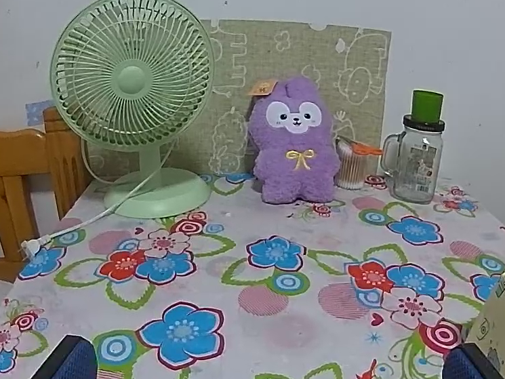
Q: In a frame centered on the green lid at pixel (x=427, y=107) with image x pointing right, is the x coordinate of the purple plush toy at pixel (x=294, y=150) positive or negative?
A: negative
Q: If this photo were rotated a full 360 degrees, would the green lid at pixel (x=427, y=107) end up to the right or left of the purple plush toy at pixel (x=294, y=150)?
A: right
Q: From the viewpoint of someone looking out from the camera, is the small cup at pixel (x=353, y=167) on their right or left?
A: right
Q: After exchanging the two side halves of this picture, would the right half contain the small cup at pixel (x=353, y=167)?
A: no
